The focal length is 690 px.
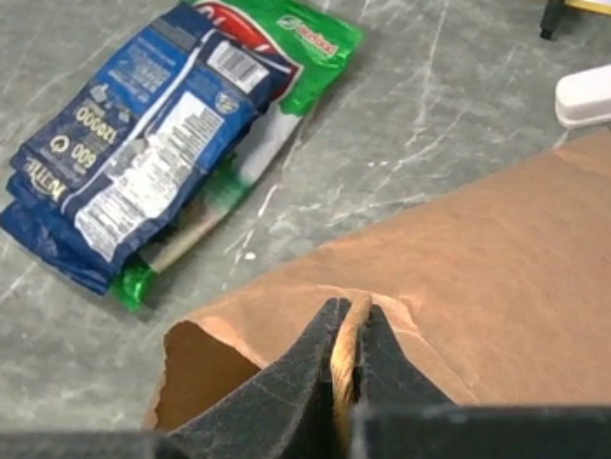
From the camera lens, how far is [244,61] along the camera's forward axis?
1.797 feet

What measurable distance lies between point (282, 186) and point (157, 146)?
10.4 cm

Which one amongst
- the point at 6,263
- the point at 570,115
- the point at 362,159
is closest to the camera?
the point at 570,115

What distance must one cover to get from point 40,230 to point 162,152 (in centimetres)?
12.2

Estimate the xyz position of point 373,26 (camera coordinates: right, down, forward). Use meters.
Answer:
(0.059, -0.175, 0.588)

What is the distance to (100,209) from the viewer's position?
1.821 ft

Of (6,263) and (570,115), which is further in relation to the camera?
(6,263)

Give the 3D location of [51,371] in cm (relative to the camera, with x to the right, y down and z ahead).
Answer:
(-20.6, 11.6, 58.2)

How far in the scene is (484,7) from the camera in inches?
22.05

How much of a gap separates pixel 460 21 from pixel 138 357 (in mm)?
380

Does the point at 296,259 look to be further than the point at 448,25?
No

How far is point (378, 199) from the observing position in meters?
0.54

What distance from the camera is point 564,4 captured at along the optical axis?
20.04 inches

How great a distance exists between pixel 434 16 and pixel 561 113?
5.82 inches

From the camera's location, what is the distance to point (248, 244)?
0.56m

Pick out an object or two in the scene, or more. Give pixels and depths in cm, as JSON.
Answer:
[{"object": "snack packets", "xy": [141, 150], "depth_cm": 56.5}]

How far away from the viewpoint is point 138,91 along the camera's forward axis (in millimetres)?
579

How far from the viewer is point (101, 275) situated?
1.810 feet
